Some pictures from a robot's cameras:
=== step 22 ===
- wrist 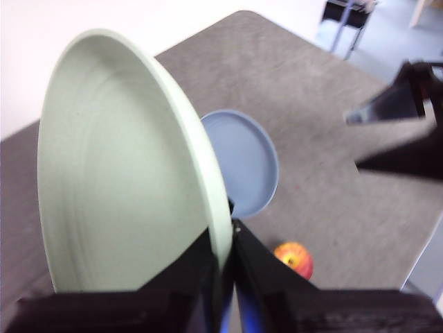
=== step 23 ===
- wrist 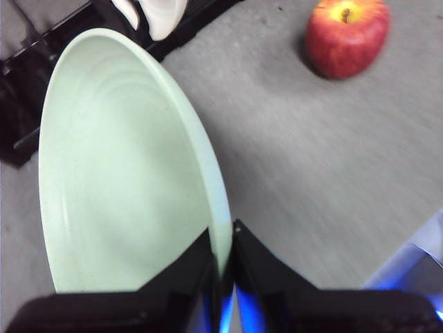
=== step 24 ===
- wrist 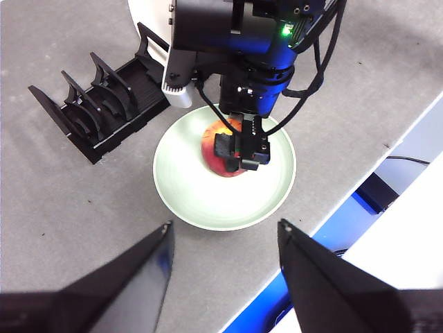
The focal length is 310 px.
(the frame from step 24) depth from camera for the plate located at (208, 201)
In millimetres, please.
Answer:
440
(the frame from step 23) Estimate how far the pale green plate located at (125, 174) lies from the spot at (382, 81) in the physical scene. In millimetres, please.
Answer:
268
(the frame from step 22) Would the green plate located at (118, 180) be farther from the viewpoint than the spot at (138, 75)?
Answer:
Yep.
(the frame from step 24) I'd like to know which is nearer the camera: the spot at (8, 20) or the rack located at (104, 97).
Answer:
rack located at (104, 97)
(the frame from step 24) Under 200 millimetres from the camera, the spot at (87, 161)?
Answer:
Nope.
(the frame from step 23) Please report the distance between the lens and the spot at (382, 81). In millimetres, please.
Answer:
319
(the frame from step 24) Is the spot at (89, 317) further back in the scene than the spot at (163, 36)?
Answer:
Nope.
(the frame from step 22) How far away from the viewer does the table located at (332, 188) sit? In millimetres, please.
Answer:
670
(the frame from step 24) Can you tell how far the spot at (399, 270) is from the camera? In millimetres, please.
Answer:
389
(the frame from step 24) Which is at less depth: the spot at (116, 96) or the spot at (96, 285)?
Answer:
spot at (96, 285)
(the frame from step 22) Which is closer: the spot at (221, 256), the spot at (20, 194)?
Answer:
spot at (221, 256)
